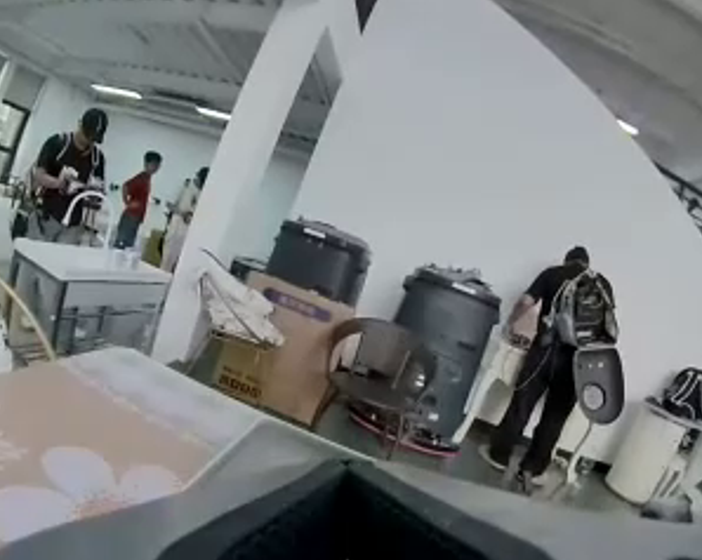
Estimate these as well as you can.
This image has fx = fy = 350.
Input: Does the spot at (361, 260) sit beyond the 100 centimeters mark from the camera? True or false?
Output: True
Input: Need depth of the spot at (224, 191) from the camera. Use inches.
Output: Around 72.5 inches.
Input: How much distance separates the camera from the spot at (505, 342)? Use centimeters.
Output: Roughly 228.9 centimeters from the viewpoint.
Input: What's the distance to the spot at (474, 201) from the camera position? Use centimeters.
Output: Close to 256.7 centimeters.
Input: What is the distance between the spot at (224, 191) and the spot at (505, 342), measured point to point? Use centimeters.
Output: It comes to 199.5 centimeters.
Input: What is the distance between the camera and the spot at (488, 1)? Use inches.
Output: 101.8 inches or so.
